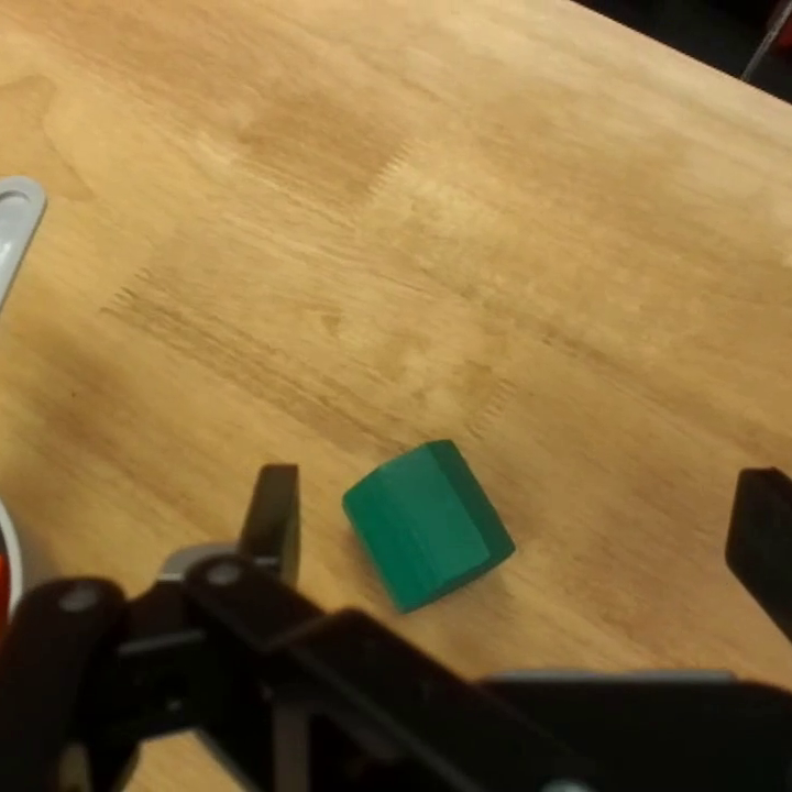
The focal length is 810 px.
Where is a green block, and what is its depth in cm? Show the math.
Location: (419, 509)
Opposite edges: (393, 460), (460, 585)
Span in pixels = sqrt((460 - 393)**2 + (585 - 460)**2) = 142 px
Actual span ~ 3.8 cm
Depth = focal length * actual span / span in pixels = 810 * 3.8 / 142 = 21.7 cm
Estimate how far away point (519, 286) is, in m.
0.290
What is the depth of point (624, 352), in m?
0.281
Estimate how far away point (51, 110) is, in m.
0.315
